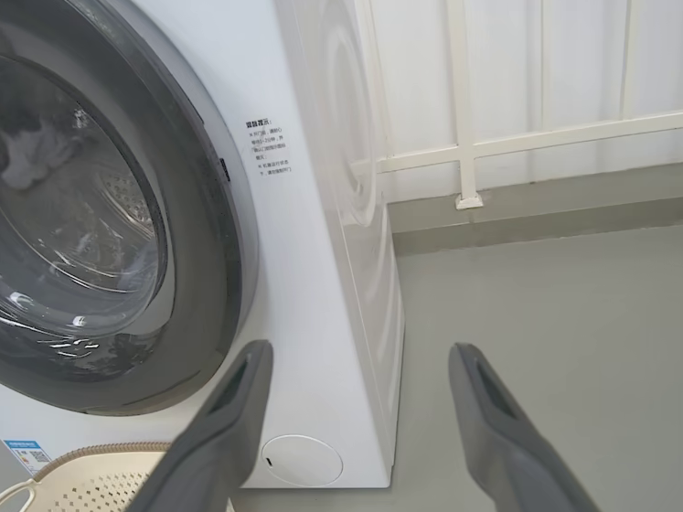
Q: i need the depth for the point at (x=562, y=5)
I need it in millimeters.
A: About 924 mm
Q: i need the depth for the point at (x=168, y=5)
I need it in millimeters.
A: About 338 mm
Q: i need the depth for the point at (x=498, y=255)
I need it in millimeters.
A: About 1063 mm
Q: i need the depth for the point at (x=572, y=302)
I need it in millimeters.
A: About 827 mm
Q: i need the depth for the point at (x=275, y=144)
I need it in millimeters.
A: About 370 mm
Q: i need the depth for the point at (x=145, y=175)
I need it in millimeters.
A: About 349 mm
